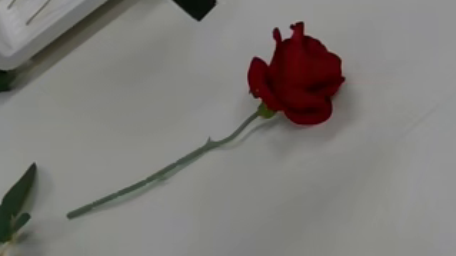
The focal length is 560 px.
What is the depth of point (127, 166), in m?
0.583
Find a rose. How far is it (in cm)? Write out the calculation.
Position in the image: (300, 79)
Opposite edges: (269, 109), (325, 48)
Apparent span = sqrt((325 - 269)^2 + (109 - 48)^2) = 83 px
Physical span ≈ 7.3 cm
Distance = focal length * physical span / apparent span = 560 * 7.3 / 83 = 49.3 cm
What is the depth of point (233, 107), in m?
0.569
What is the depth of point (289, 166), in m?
0.497
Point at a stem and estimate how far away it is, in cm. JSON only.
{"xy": [210, 143], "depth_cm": 55.1}
